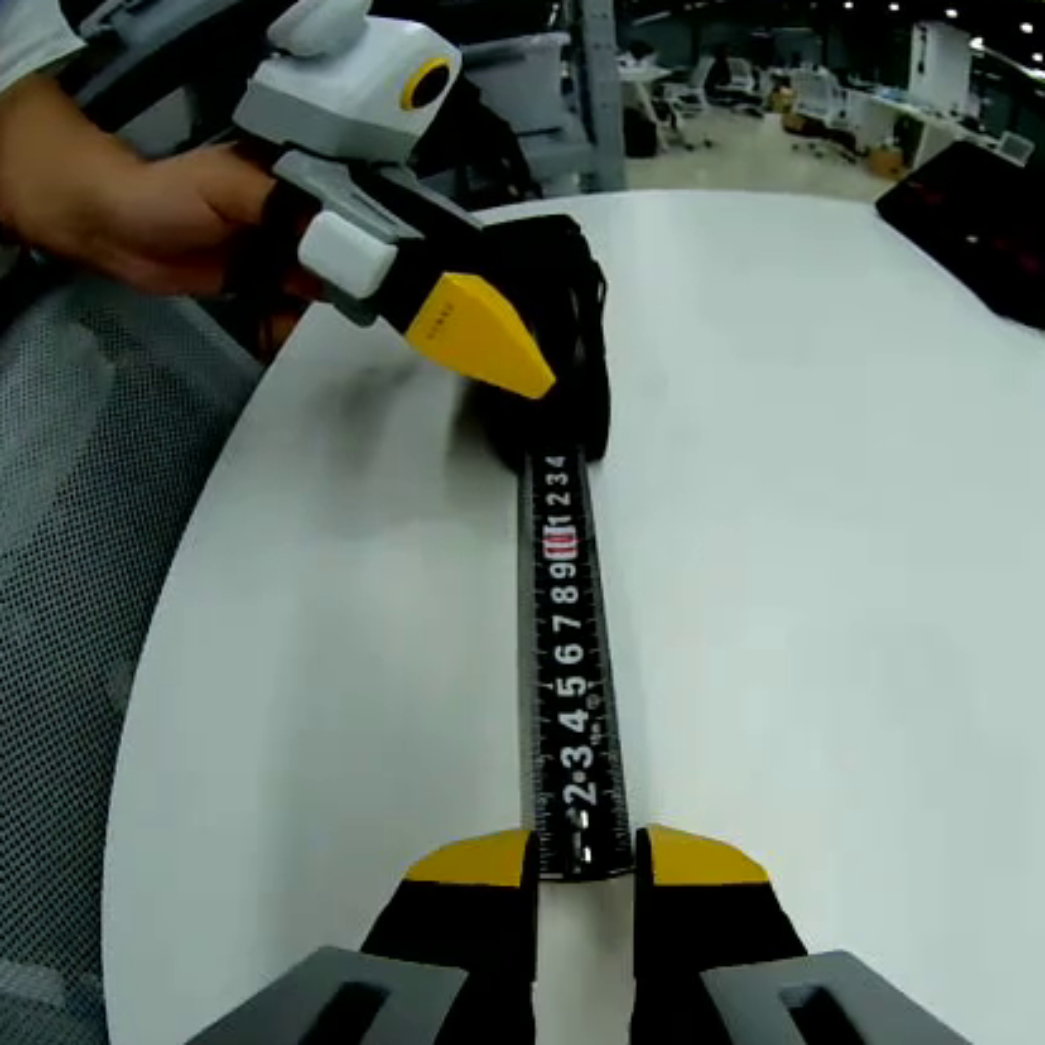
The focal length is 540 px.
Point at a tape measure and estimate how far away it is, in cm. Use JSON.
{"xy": [571, 730], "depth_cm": 12.9}
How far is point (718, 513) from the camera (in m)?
0.186
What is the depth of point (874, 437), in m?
0.202
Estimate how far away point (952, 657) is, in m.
0.148
